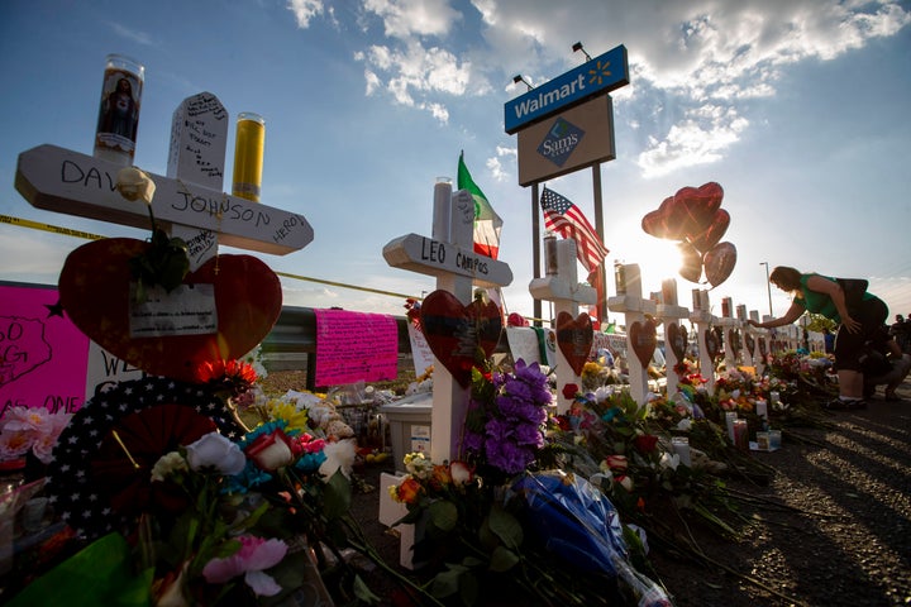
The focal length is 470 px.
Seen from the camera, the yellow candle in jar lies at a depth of 107 cm.
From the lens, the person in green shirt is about 323 cm away.
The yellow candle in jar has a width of 6 cm.
